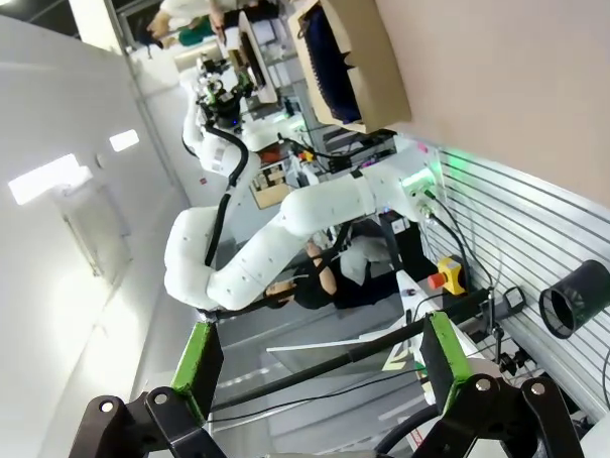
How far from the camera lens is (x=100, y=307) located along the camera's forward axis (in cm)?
243.9

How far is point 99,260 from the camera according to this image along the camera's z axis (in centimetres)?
265.7

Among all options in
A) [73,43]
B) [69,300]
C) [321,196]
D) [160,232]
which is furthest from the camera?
[160,232]

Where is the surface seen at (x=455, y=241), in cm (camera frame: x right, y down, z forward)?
(38.6, 3.1, 89.3)

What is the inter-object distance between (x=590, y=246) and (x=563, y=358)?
259 mm

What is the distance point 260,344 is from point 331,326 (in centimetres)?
87.1

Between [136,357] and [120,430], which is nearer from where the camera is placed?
[120,430]

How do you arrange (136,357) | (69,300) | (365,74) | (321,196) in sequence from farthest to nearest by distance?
(136,357), (69,300), (321,196), (365,74)

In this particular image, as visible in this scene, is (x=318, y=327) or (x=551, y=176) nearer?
(x=551, y=176)

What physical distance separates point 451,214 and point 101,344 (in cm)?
244.2

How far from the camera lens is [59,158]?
2508 mm

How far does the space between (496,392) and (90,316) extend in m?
2.76

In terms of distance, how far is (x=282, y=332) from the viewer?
417.9 centimetres

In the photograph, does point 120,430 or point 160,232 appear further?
point 160,232

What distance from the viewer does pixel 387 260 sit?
113.95 inches

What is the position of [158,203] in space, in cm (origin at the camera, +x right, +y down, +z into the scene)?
(-195.2, -34.8, 465.5)

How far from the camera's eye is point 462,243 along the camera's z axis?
854mm

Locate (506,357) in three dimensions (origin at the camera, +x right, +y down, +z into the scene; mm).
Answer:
(463, 292, 720)

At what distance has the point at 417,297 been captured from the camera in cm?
103.5

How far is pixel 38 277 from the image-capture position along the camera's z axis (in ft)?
6.08

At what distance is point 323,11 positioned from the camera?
54.2 cm

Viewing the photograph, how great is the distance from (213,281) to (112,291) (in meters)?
2.34

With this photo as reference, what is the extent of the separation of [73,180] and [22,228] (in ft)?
2.98
